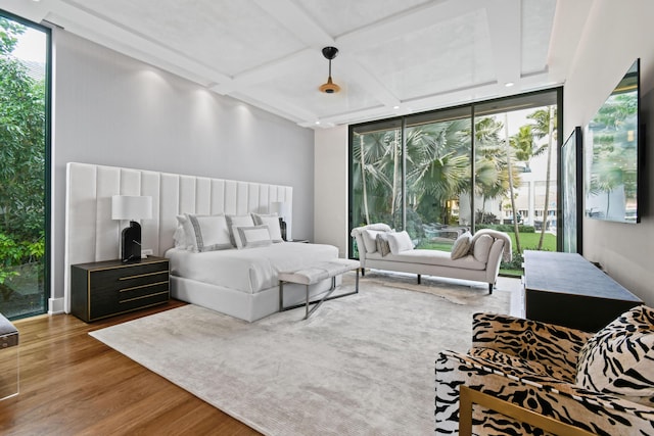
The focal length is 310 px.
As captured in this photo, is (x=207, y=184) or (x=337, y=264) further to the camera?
(x=207, y=184)

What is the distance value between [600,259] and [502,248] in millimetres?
1359

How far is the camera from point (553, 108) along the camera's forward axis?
4.75 meters

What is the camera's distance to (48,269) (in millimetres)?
3205

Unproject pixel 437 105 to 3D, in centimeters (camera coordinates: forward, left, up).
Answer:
(530, -191, 194)

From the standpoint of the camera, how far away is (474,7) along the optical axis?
9.04ft

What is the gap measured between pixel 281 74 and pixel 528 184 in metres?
4.14

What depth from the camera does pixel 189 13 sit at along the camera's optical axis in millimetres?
2963

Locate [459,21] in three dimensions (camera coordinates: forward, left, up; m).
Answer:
(3.06, -1.31, 1.95)

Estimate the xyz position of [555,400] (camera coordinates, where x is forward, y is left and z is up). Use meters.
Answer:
(0.78, -0.58, -0.46)

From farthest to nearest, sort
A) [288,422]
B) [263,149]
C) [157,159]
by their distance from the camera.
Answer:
[263,149] > [157,159] > [288,422]

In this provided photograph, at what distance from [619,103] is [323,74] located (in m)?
3.25

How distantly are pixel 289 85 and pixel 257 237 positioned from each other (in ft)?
7.73

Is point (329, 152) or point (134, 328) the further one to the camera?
point (329, 152)

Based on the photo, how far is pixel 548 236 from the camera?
4.80 metres

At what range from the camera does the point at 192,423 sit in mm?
1575

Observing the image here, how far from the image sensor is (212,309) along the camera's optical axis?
3.31m

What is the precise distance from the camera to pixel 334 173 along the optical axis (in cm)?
670

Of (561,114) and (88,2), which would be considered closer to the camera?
(88,2)

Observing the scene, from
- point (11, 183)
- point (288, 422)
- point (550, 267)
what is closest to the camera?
point (288, 422)

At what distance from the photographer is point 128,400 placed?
1.75m

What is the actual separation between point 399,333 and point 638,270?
1.68 m

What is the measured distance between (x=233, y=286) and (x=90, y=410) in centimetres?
153
